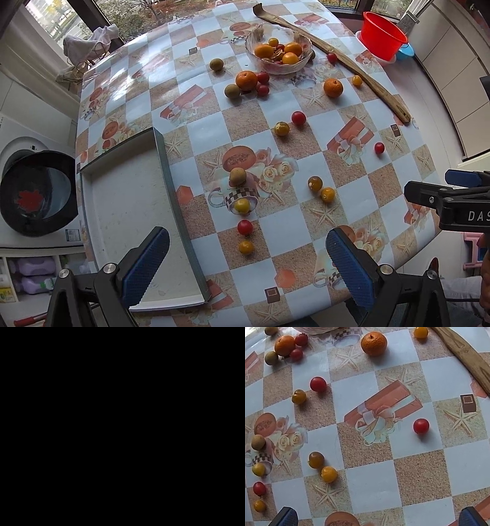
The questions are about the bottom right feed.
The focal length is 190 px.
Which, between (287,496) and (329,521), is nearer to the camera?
(329,521)

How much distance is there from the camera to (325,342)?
0.30 m

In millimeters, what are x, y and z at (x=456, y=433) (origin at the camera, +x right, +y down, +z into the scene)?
(114, 7, 229)

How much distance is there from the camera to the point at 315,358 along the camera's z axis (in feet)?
0.96

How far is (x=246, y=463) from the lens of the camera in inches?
11.43

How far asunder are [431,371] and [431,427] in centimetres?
8.1

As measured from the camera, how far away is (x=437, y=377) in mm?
248

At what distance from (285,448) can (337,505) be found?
11.9 cm

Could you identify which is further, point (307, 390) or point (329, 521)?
point (307, 390)

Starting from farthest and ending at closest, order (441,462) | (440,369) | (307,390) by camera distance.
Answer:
(307,390) > (440,369) > (441,462)

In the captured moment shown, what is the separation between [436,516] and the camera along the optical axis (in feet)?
0.70

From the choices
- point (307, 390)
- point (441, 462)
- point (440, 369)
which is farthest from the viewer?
point (307, 390)

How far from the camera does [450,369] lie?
246mm

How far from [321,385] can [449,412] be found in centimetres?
18.0

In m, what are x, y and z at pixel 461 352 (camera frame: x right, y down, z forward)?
(0.131, -0.111, 0.236)

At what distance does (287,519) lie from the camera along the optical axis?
92mm

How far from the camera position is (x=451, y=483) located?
218mm

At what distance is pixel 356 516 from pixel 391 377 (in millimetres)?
198

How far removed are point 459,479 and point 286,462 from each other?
250 mm

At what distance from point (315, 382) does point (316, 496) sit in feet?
0.54

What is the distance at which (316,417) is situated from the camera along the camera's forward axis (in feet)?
0.90

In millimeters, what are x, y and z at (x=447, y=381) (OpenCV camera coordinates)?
(109, -65, 244)
